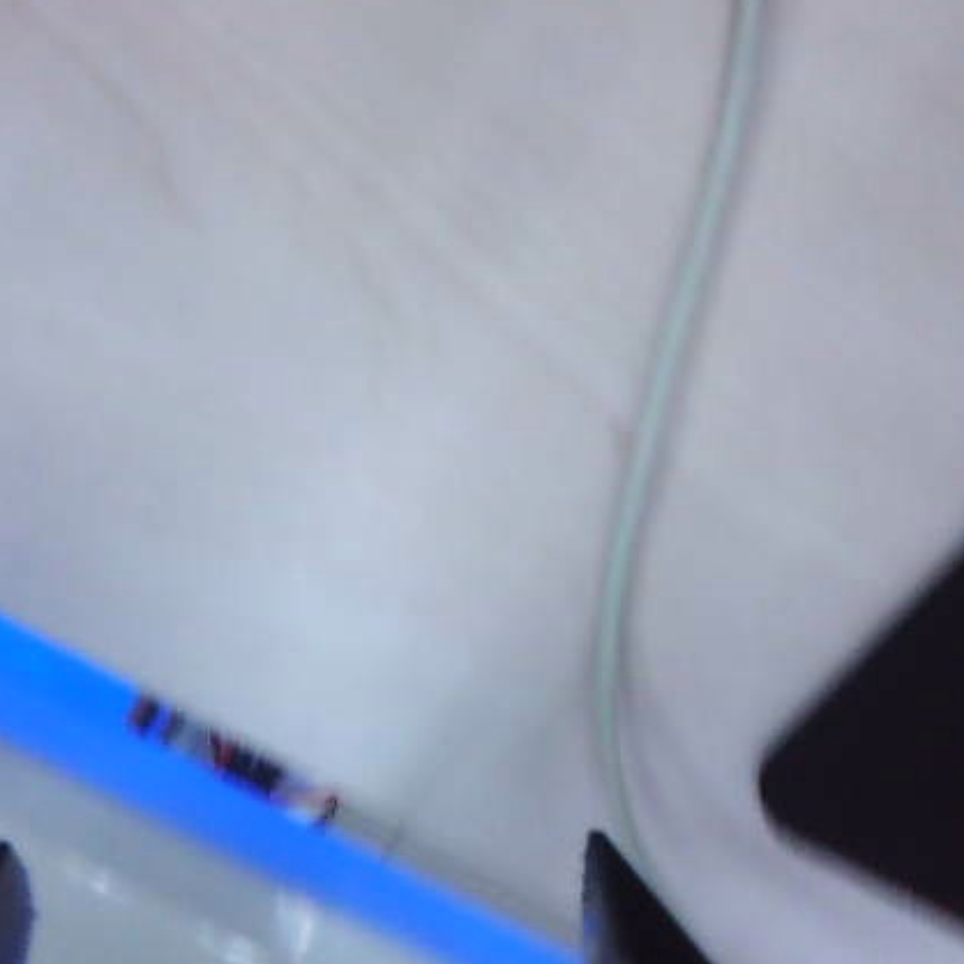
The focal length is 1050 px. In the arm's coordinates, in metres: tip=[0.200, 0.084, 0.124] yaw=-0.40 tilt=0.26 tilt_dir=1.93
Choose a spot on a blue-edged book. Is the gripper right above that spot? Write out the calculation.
Blue-edged book: pixel (8, 669)
Spot straight below the gripper: (470, 465)
Gap right in the picture ≈ -0.097 m
Gap up in the picture ≈ -0.055 m
Picture right, in the arm's axes = (cos(yaw), sin(yaw)) = (cos(-0.40), sin(-0.40)) = (0.921, -0.389)
Picture up, in the arm's axes = (-sin(yaw), cos(yaw)) = (0.389, 0.921)
Move = gap right * picture right + gap up * picture up = -0.097 * (0.921, -0.389) + (-0.055) * (0.389, 0.921) = (-0.111, -0.013) m
Goal = tip + move = (0.200, 0.084) + (-0.111, -0.013) = (0.089, 0.071) m
Distance to move = sqrt((-0.111)^2 + (-0.013)^2) = 0.112 m
Lined up (within 0.02 m)? 0.112 >= 0.02, so no
